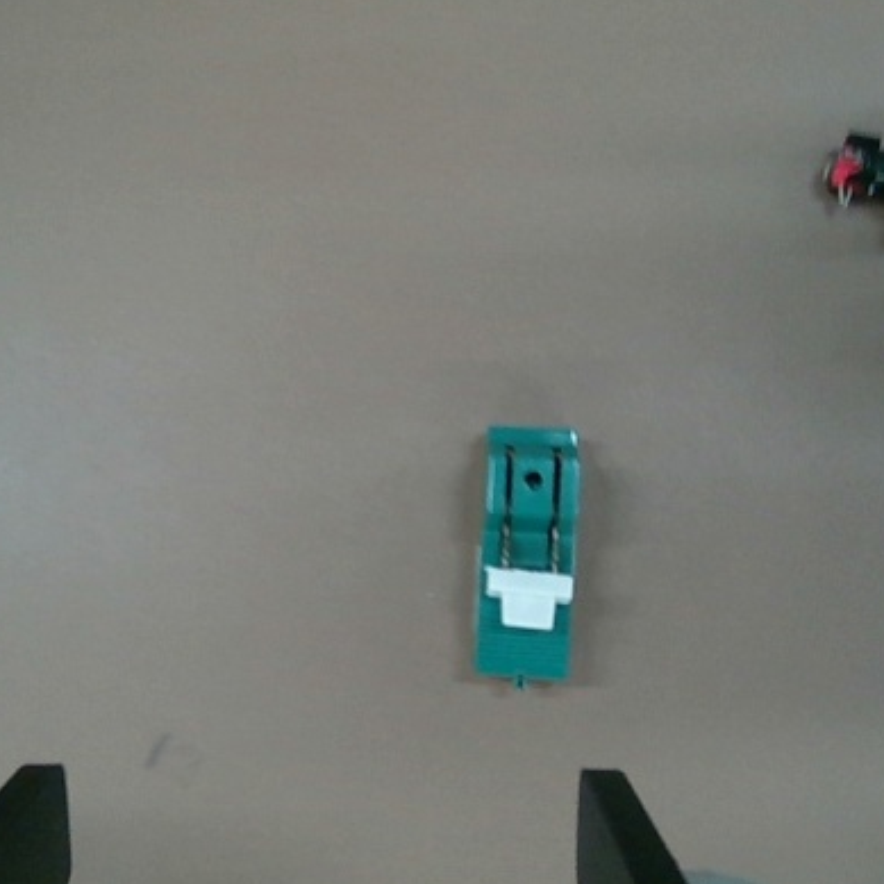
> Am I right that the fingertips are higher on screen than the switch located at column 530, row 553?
No.
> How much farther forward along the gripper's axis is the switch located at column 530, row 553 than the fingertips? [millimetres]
244 millimetres.
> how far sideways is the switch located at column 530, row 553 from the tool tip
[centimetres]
Right by 8.0 centimetres.
